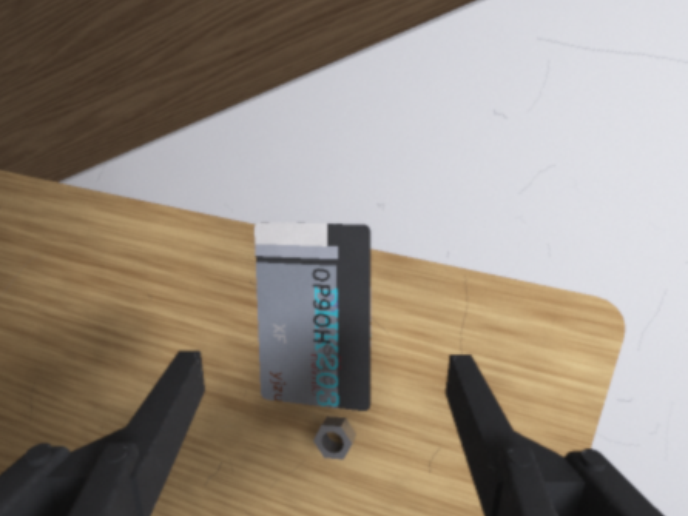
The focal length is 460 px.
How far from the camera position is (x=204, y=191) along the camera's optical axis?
8.42 inches

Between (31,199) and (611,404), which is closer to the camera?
(611,404)

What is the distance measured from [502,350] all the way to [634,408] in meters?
0.054

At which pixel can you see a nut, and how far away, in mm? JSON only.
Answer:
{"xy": [329, 444], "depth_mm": 215}

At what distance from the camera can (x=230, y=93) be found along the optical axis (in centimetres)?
105.5

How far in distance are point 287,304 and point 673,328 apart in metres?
0.155

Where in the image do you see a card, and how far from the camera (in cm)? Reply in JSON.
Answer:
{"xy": [315, 313], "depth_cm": 20.9}

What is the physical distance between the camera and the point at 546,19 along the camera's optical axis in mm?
166

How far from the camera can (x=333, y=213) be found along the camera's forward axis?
0.200 meters

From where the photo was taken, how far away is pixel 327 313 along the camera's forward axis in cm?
20.7

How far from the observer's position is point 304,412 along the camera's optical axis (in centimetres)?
22.0

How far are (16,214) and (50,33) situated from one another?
120.0 cm

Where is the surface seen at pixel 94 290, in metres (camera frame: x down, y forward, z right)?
(0.017, 0.240, -0.129)

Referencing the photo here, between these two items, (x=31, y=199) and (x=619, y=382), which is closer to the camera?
(x=619, y=382)

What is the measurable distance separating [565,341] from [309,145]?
0.133 metres

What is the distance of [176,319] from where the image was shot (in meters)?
0.230

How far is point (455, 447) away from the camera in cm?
20.4

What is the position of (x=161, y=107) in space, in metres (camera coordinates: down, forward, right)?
(-0.366, 1.107, -0.443)
